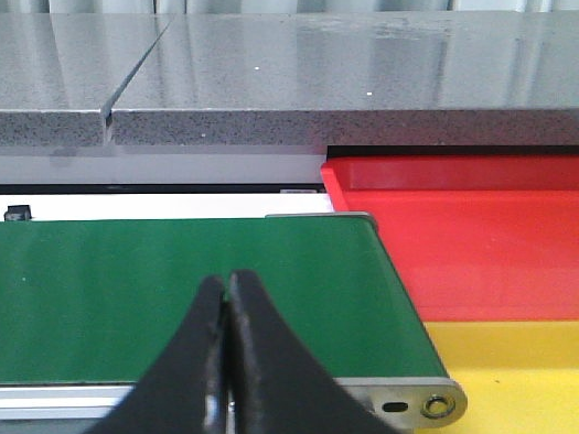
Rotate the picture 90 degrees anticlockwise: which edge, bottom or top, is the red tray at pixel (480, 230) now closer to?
Top

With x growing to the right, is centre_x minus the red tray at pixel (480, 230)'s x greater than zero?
No

